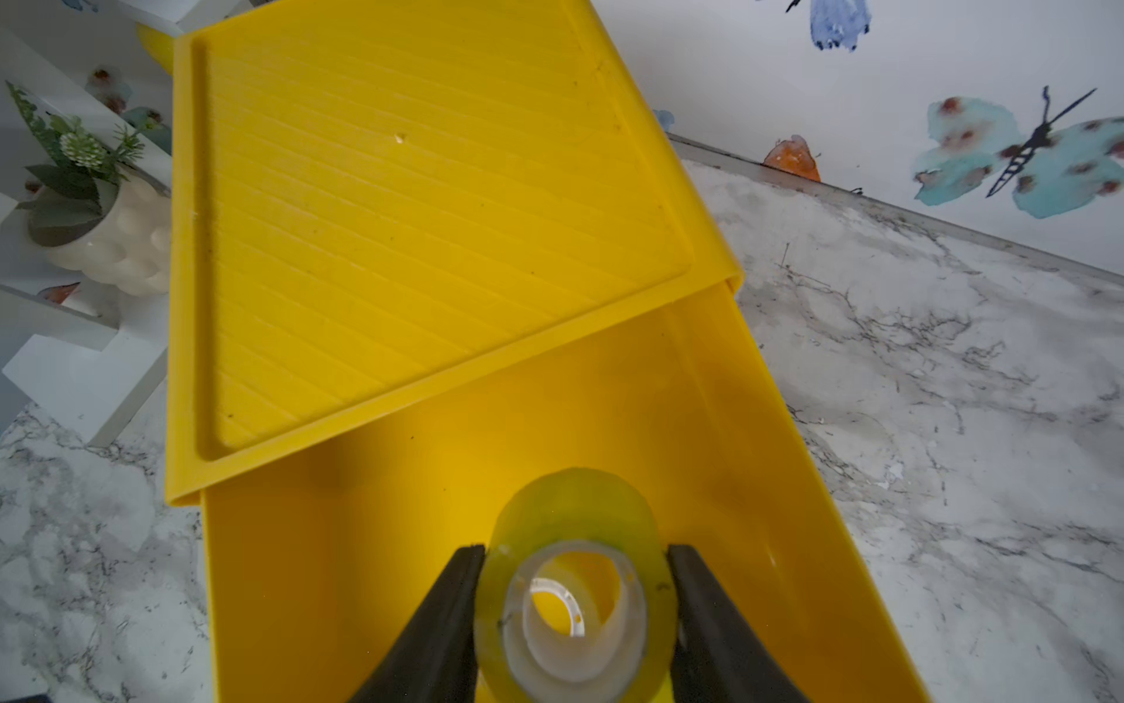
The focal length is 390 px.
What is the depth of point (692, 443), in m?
0.17
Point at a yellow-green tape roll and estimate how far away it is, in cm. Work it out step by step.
Pixel: (575, 545)
Edges: (477, 585), (674, 585)
Span in the image = 674 - 477 = 197 px
Physical span: about 3.8 cm
Depth = focal length * physical span / span in the image = 390 * 3.8 / 197 = 7.5 cm
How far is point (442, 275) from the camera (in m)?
0.13
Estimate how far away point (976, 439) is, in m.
0.30
